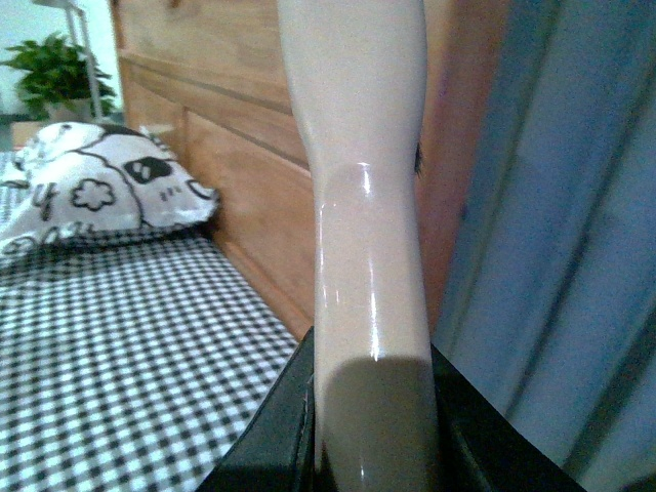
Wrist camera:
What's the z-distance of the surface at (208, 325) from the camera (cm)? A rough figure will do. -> About 60 cm.
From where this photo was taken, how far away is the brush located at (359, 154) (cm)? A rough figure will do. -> About 9 cm.
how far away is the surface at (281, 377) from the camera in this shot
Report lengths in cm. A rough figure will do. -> About 8 cm.
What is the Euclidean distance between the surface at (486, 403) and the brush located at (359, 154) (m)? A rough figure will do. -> About 0.06 m.
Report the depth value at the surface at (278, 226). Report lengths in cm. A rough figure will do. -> About 62 cm.
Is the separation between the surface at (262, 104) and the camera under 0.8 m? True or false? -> True.
